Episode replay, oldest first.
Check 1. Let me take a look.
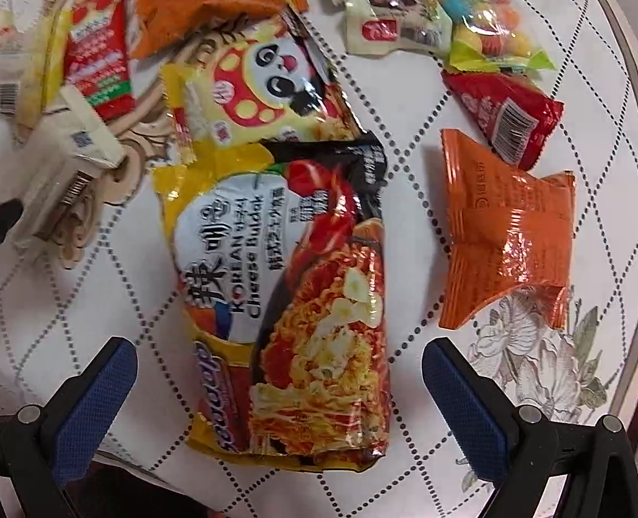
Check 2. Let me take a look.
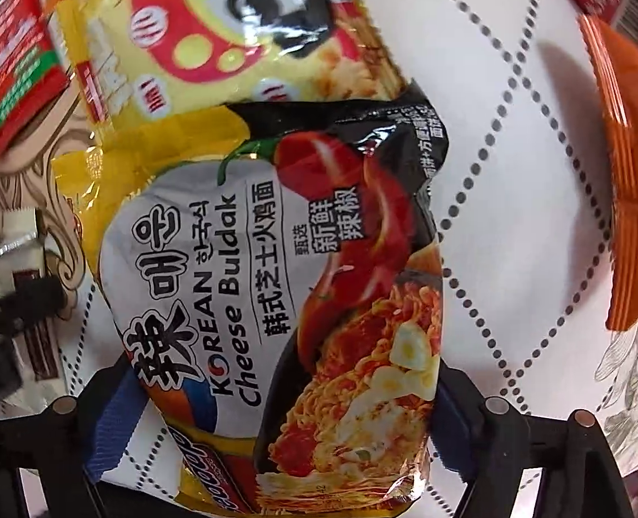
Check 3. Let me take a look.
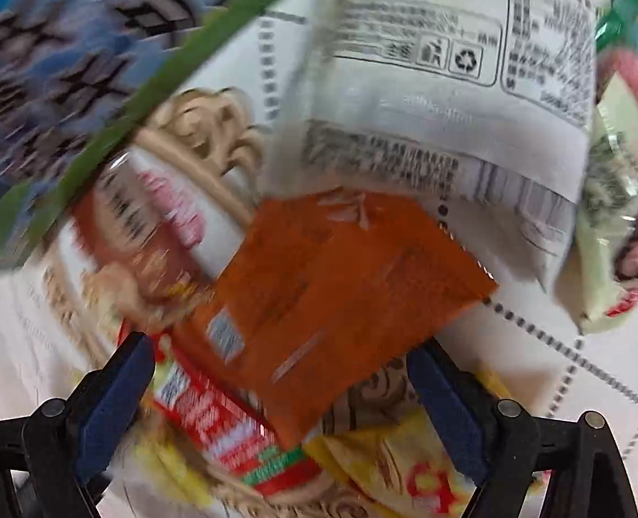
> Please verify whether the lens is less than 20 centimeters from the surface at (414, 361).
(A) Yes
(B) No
A
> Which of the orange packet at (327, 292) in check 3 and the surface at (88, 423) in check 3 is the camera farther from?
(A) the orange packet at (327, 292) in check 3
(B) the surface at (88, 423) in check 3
A
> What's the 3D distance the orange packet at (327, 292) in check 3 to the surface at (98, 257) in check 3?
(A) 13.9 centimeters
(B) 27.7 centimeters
A
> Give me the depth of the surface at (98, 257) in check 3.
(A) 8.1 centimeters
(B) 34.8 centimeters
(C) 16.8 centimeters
C
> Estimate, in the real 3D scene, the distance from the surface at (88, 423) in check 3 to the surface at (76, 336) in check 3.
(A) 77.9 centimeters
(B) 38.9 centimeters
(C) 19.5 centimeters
C
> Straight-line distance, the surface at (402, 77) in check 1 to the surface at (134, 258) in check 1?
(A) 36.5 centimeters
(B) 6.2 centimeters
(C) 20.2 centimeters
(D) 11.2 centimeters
C
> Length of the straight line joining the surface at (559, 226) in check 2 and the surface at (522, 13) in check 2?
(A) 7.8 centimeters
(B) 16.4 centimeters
A
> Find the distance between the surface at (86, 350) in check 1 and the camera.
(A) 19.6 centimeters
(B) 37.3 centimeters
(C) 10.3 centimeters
A
